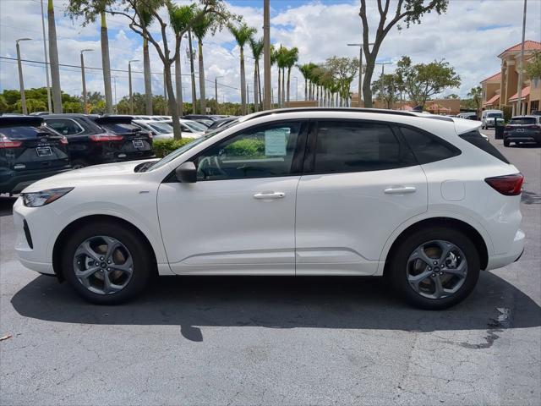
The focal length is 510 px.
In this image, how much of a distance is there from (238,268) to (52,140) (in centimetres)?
635

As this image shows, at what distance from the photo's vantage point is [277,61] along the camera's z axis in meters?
51.4

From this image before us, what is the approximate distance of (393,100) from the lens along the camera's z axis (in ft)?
201

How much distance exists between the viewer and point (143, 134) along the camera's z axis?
1274cm

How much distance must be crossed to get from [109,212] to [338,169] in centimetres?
198

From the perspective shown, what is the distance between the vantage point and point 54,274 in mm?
4520

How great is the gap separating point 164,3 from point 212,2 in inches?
59.3

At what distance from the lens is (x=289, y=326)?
417cm

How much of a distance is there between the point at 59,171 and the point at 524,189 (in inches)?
385

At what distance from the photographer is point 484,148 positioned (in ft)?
14.5

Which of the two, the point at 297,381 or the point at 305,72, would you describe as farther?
the point at 305,72

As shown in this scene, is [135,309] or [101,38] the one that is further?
[101,38]

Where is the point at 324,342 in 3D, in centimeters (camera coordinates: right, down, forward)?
(41, 106, 388)

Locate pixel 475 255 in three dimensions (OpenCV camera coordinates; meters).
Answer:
(1.74, 0.44, 4.31)

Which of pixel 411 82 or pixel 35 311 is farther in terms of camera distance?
pixel 411 82

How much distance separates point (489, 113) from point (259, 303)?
5395 cm

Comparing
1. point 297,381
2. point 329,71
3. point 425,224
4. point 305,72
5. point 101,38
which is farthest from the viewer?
point 305,72

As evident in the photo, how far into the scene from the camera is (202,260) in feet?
14.3

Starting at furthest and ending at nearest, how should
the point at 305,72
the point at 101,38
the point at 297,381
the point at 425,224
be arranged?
the point at 305,72 → the point at 101,38 → the point at 425,224 → the point at 297,381

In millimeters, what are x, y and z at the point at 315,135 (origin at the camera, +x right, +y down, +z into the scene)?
(393, -584, 4422)

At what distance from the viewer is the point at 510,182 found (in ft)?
14.0

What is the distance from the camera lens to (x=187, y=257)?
4375 millimetres

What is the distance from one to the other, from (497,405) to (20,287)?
439 centimetres
